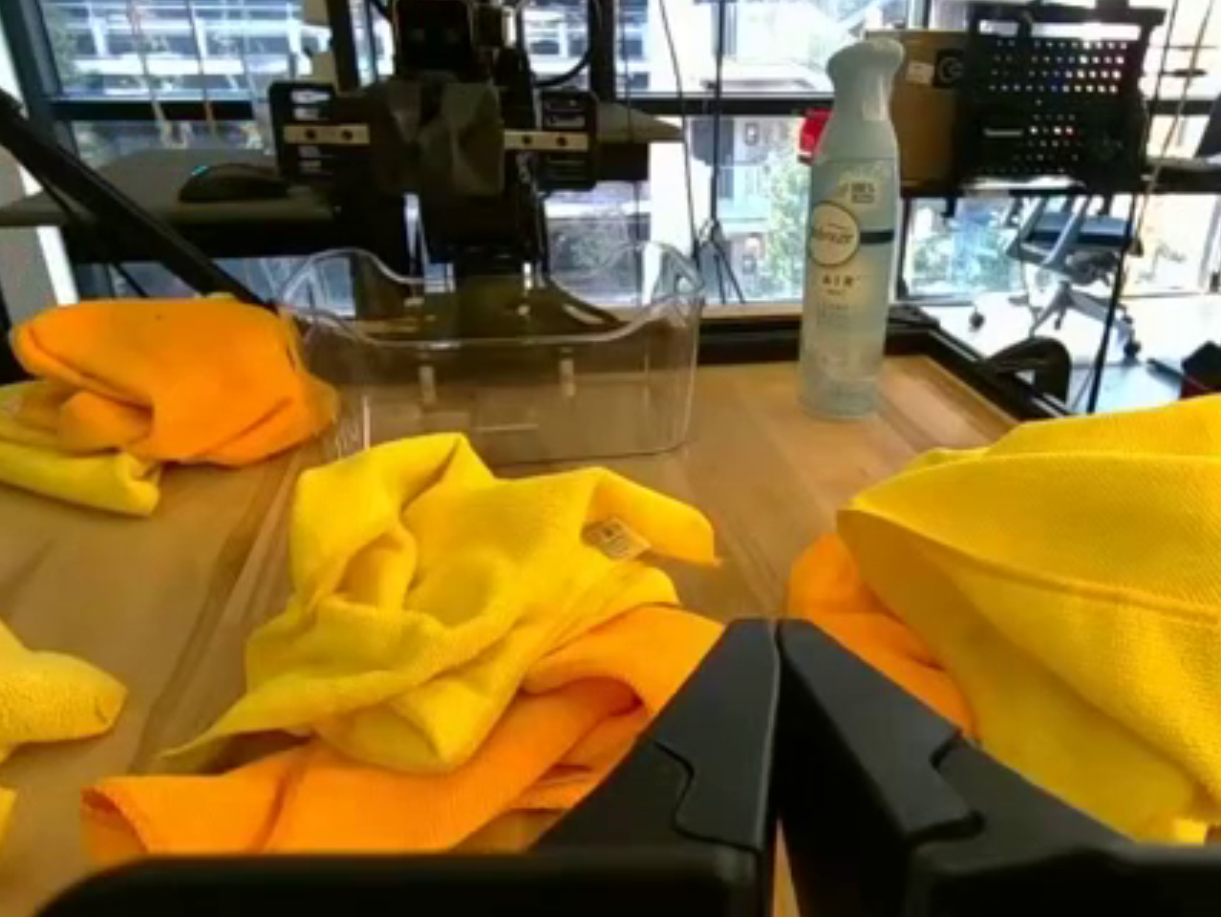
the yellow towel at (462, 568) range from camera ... 0.358 m
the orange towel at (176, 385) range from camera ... 0.552 m
